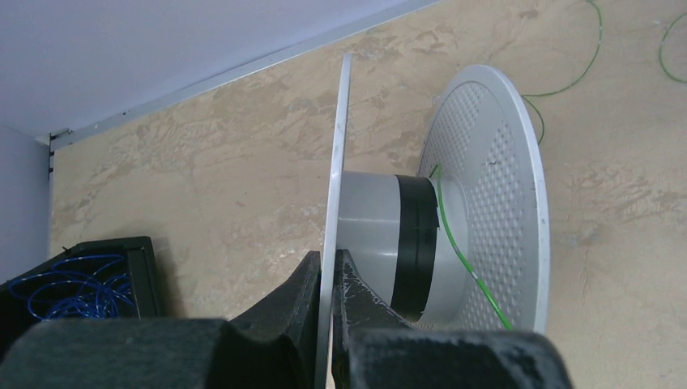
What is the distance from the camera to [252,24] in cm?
47.5

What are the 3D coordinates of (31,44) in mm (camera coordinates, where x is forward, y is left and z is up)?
(422, 388, 186)

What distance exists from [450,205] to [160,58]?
49.0cm

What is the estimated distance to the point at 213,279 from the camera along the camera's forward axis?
1.347 feet

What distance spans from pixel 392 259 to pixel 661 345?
12.39 inches

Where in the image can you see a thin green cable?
[461, 256]

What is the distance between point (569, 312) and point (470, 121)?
265 millimetres

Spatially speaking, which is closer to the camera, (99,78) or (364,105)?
(364,105)

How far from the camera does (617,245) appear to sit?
1.100 feet

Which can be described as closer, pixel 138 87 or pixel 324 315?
pixel 324 315

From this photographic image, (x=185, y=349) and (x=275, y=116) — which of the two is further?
(x=275, y=116)

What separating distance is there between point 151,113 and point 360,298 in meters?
0.54

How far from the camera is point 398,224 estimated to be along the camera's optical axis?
0.16 m

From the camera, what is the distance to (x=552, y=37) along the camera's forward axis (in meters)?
0.42

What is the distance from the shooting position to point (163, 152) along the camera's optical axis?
484mm

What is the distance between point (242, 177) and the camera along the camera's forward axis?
17.53 inches

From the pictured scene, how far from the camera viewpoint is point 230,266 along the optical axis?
0.41 m

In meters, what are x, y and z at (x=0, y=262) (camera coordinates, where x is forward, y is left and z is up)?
(0.453, 0.457, -0.085)
